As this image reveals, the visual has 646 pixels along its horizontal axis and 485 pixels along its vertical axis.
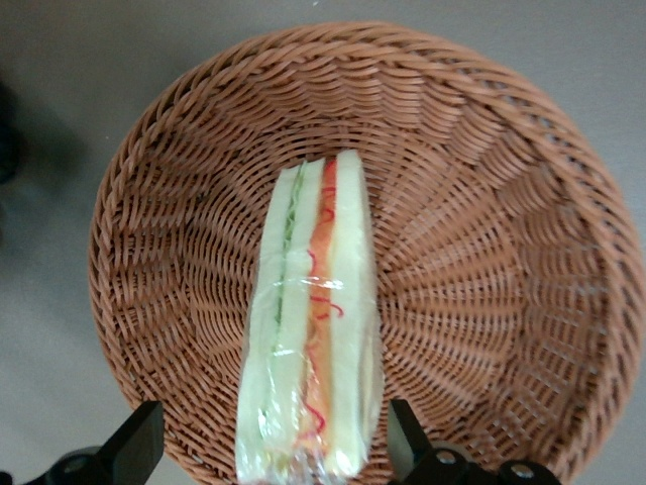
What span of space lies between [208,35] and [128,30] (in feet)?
0.177

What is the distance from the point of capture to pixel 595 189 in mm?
163

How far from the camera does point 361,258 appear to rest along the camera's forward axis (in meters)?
0.177

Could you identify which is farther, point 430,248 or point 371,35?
point 430,248

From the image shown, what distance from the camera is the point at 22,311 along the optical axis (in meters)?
0.319

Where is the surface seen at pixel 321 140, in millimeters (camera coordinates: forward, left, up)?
(223, 2, 61)

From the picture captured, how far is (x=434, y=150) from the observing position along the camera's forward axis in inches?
8.39

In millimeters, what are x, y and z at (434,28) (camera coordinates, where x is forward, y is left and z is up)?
(206, -58, 116)

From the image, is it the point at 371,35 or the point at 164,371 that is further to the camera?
the point at 164,371

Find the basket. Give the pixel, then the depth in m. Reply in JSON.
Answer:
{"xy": [485, 232], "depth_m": 0.216}

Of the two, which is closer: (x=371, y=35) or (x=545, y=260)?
(x=371, y=35)

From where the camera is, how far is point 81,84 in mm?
257

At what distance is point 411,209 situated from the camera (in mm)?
219

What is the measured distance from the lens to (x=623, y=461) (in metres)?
0.242

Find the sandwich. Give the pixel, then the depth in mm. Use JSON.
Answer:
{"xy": [313, 313], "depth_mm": 160}

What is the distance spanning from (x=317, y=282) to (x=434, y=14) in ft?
0.507

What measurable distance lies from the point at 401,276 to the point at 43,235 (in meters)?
0.267

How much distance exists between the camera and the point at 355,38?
169mm

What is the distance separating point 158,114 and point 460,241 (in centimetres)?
17.3
